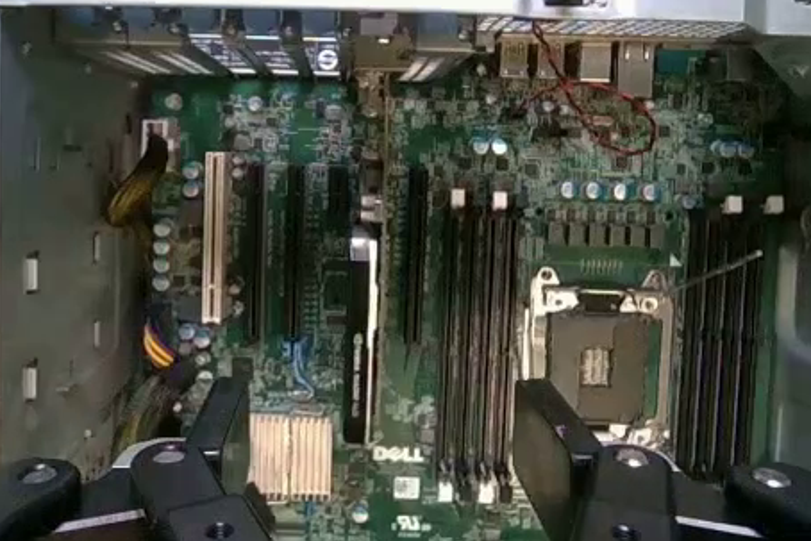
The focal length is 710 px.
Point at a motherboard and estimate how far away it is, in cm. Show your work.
Location: (459, 259)
Endpoints: (148, 315), (768, 303)
Span in the image = sqrt((768 - 148)^2 + (315 - 303)^2) = 620 px
Physical span: about 31.0 cm
Distance = focal length * physical span / span in the image = 710 * 31.0 / 620 = 35.5 cm
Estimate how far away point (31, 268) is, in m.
0.240
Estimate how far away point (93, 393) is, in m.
0.304
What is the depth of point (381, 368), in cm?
36.0
